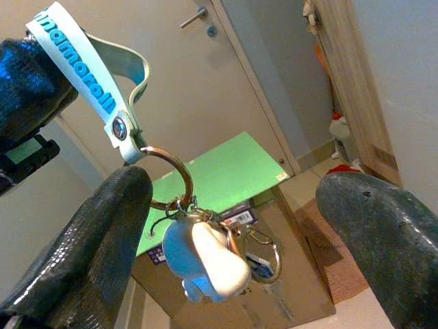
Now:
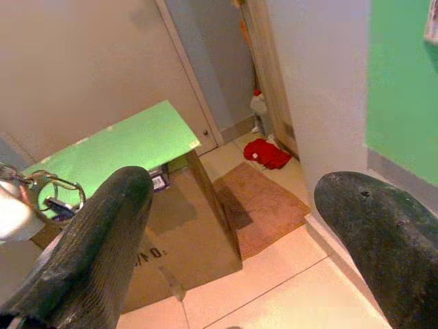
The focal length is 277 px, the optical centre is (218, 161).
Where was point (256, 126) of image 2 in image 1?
[336, 151]
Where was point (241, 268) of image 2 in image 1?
[334, 312]
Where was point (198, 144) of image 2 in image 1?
[286, 176]
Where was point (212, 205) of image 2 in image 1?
[300, 240]
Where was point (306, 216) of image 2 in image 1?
hidden
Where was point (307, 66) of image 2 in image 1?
[413, 85]
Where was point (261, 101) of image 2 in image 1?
[341, 124]
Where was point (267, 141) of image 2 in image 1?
[351, 167]
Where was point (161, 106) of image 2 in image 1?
[240, 138]
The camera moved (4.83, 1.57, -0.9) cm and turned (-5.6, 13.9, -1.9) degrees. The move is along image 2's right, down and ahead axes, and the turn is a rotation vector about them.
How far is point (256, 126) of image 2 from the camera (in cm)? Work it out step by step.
Same point in image 1: (336, 151)
Lens distortion: small
Corrected for the turn = (336, 151) rotated by (5.6, -13.9, 1.9) degrees = (264, 128)
Parallax in x = 264 - 256 = 8 px, too small to triangulate
Depth by eye: about 153.1 cm
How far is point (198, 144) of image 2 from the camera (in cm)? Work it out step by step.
Same point in image 1: (286, 176)
Lens distortion: small
Corrected for the turn = (286, 176) rotated by (5.6, -13.9, 1.9) degrees = (217, 150)
Parallax in x = 217 - 198 = 19 px
Pixels from centre = 217 - 218 = -1 px
Depth = (focal length * move right - pixels from centre * move ahead) / parallax = (277 * 4.83 - (-1) * (-0.9)) / 19 = (1337.91 - 0.9) / 19 = 1337.01 / 19 = 70.4 cm
